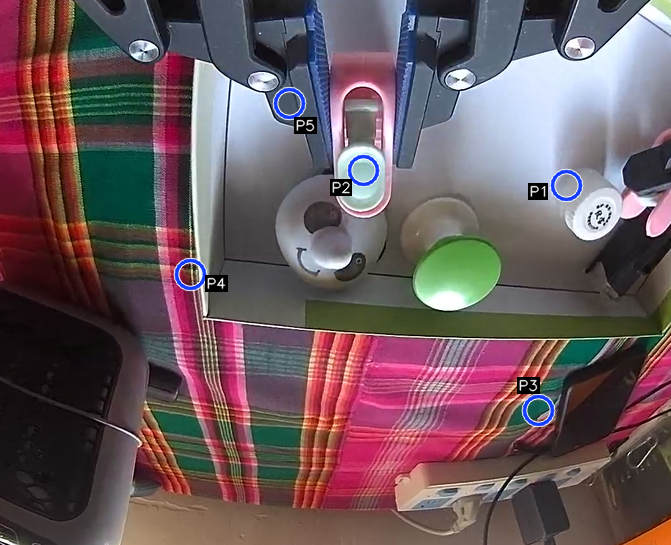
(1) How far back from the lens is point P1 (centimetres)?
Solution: 13.9 centimetres.
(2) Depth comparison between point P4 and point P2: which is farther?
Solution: Point P4 is further away.
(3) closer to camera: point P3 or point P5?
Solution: It's point P5.
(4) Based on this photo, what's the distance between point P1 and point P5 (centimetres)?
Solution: 11.9 centimetres or so.
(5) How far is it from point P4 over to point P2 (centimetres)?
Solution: I'd say 10.0 centimetres.
